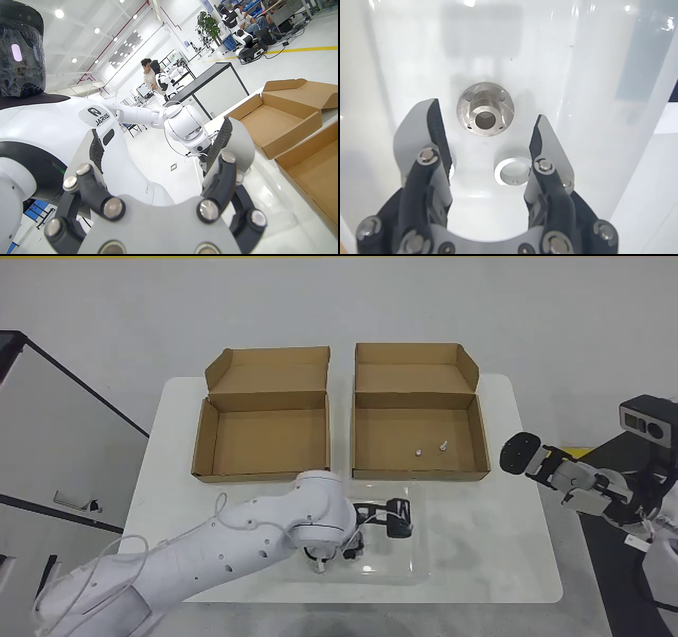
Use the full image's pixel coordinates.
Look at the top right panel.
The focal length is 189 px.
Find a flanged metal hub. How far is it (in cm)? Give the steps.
Position in the image: (469, 102)
Endpoints: (464, 91), (507, 128)
Apparent size = sqrt((507 - 464)^2 + (128 - 91)^2) = 57 px
Actual size: about 5.4 cm
Distance from the camera = focal length * actual size / apparent size = 189 * 5.4 / 57 = 17.9 cm
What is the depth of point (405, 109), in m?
0.195
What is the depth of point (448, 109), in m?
0.194
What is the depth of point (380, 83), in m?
0.182
